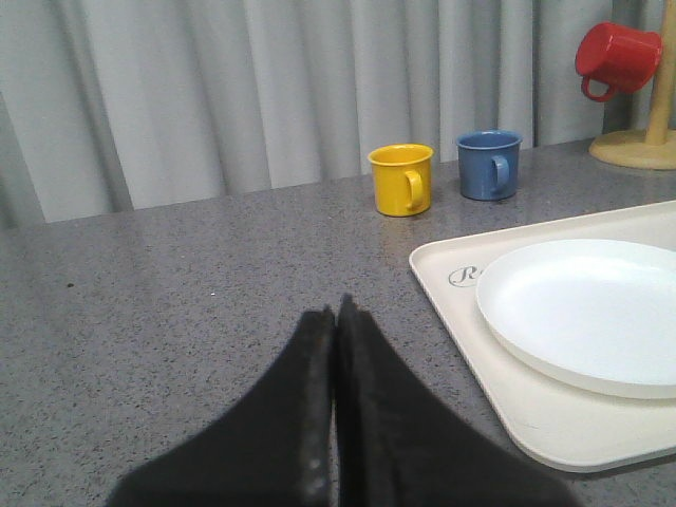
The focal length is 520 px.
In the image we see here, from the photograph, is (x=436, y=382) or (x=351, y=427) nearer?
(x=351, y=427)

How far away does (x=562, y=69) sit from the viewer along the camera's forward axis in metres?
0.77

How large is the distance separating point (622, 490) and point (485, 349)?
12.8 cm

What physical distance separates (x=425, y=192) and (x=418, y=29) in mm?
267

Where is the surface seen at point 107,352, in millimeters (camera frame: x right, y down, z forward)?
(-192, 101, 432)

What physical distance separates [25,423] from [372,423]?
385 mm

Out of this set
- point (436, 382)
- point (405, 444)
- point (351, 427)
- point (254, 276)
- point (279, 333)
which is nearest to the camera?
point (405, 444)

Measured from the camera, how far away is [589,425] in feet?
1.00

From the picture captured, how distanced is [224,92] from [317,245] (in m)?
0.28

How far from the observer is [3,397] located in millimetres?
394

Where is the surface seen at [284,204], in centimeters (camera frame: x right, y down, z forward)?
(-7.4, -3.5, 70.9)

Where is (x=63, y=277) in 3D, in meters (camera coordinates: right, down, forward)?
(-0.302, 0.052, 0.574)

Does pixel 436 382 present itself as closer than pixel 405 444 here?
No

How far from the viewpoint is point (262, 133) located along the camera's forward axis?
74.4cm

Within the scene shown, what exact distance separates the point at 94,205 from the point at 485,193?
0.54 metres

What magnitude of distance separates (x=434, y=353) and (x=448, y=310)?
0.06 m

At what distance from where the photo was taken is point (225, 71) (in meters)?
0.71

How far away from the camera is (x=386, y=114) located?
757 millimetres

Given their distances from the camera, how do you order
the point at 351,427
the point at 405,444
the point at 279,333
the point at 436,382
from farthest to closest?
the point at 279,333 > the point at 436,382 > the point at 351,427 > the point at 405,444

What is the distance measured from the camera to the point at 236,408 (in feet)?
0.24

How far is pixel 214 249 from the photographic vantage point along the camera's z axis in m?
0.60

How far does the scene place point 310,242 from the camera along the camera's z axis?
586mm

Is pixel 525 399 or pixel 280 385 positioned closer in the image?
pixel 280 385
